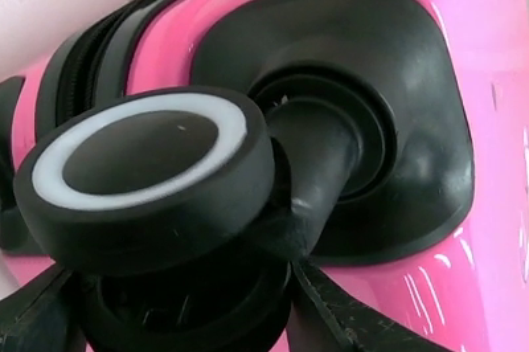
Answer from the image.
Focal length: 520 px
Judging by the image, how wide do you think the far-corner wheel at column 154, row 177 is?
Maybe 5.3 centimetres.
